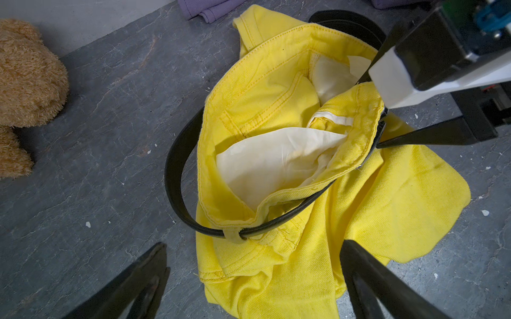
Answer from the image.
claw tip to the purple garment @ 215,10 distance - 15 inches
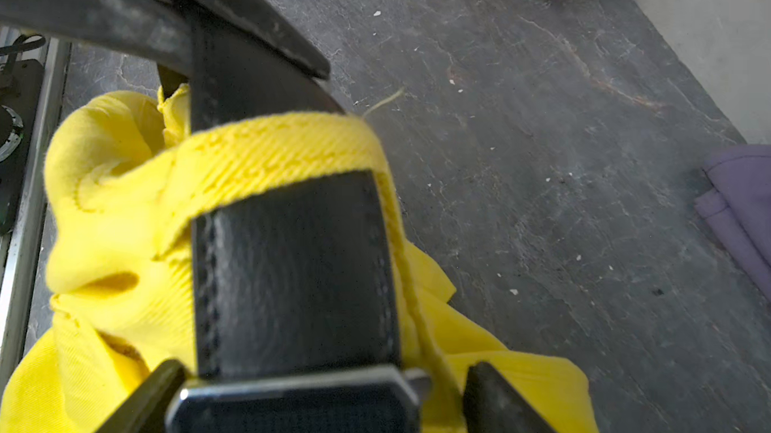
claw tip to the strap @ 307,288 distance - 2 inches
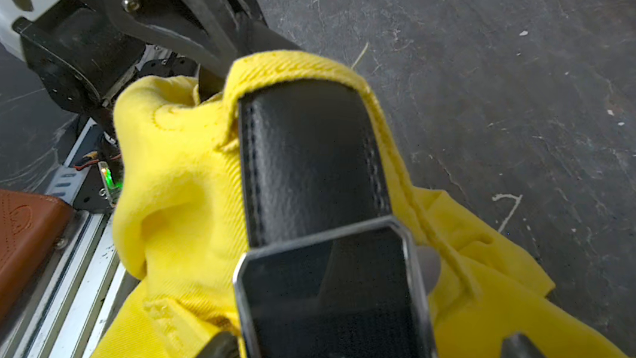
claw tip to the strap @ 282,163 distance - 2 inches
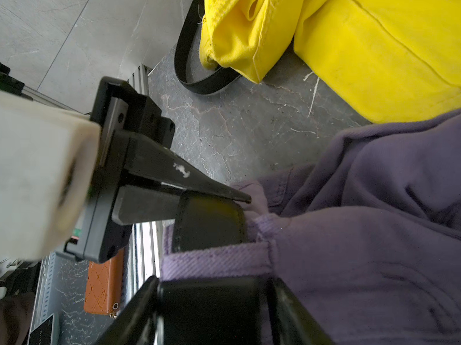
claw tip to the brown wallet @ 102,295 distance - 15 inches
